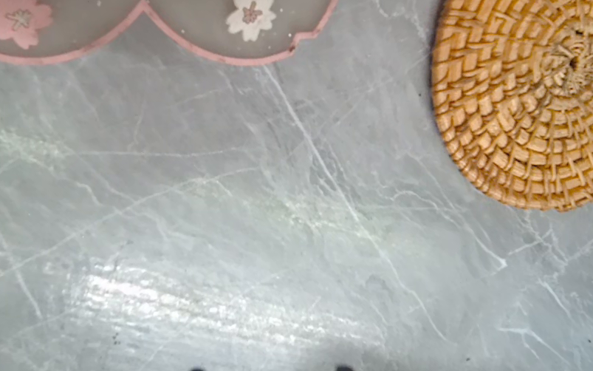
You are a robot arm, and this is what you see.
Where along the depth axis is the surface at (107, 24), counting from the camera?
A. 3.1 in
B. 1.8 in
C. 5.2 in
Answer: C.
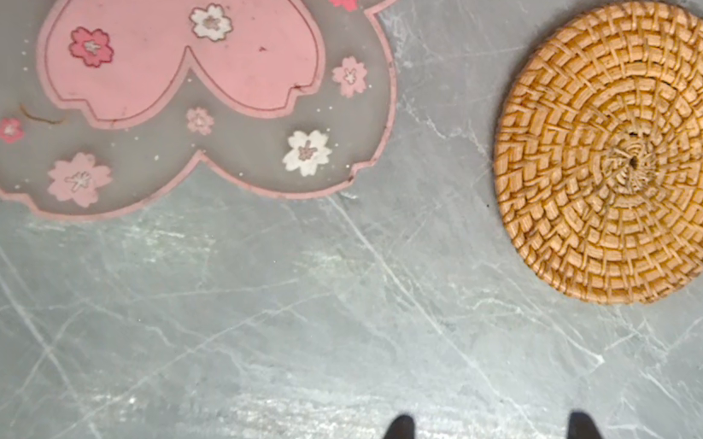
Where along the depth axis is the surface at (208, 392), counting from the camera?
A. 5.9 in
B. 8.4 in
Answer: B.
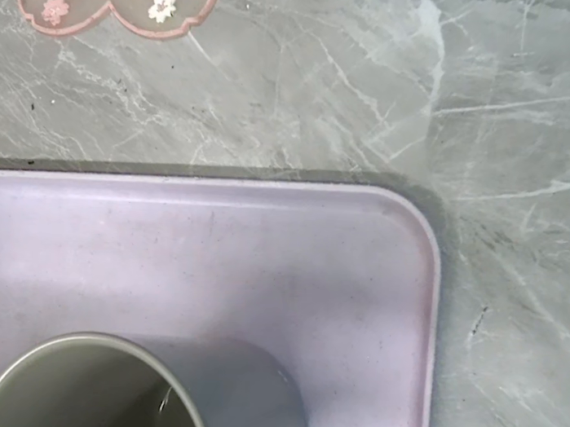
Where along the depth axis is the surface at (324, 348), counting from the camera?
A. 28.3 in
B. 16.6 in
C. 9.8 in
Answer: C.
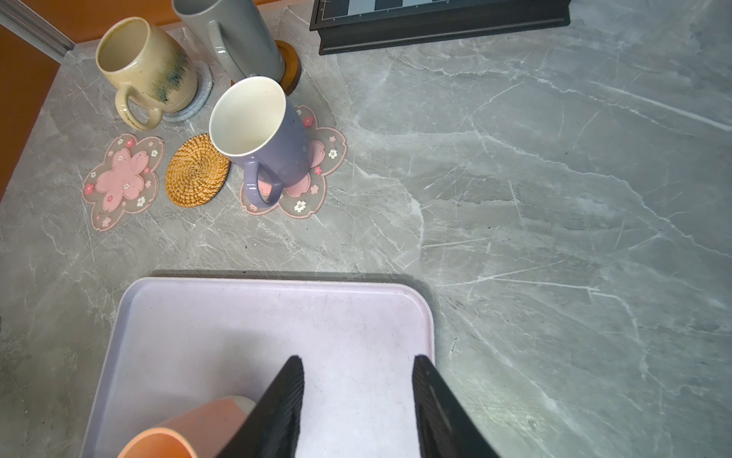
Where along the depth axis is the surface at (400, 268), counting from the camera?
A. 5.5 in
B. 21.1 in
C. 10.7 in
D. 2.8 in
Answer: C.
